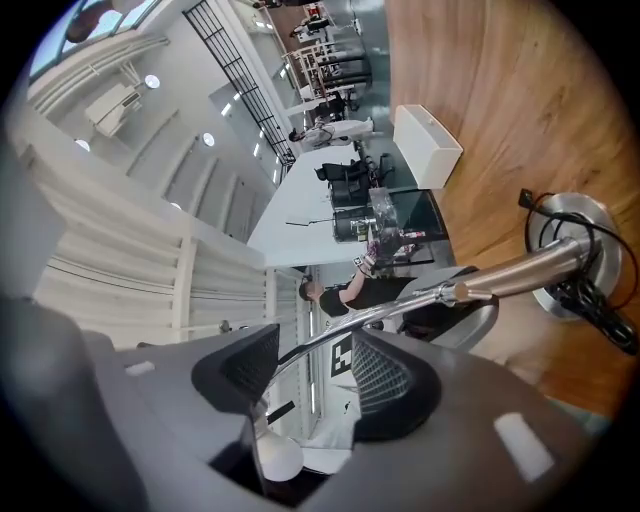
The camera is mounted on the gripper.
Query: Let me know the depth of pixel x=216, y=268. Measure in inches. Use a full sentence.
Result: The camera sees pixel x=216, y=268 at a depth of 77.4 in.
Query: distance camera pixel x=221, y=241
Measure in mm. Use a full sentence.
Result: The depth of pixel x=221, y=241 is 1840 mm.
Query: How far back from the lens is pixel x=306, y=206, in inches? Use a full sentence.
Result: Measured from the camera, pixel x=306, y=206 is 138.0 in away.
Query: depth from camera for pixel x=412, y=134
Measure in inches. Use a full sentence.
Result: From where the picture was taken, pixel x=412, y=134 is about 12.5 in away.
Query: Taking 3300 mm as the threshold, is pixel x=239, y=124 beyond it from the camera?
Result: yes
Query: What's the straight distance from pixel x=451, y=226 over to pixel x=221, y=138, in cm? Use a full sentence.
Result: A string stretched from pixel x=451, y=226 to pixel x=221, y=138 would measure 777.9 cm.
